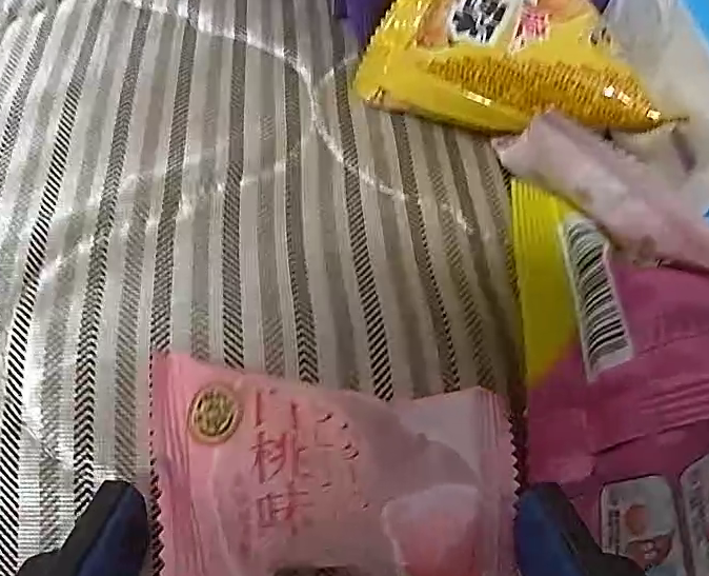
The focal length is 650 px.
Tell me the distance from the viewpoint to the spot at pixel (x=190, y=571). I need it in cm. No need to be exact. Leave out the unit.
10

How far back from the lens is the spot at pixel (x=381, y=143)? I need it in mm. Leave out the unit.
180

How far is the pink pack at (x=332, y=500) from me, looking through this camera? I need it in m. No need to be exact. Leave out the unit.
0.11

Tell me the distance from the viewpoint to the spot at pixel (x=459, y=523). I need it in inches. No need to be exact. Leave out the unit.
4

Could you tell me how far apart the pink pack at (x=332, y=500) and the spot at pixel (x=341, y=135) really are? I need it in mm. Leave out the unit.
107

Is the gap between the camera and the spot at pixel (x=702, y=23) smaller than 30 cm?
Yes.

